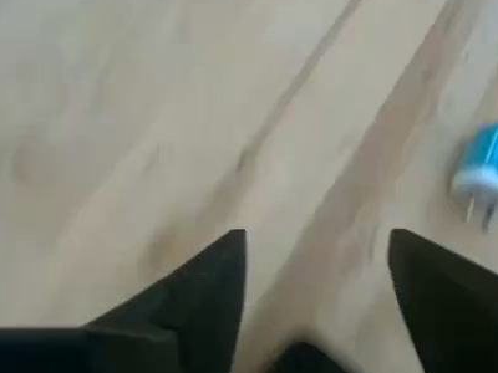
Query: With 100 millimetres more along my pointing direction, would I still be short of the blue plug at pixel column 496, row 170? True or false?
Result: false
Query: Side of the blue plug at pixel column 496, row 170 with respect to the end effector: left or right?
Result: right
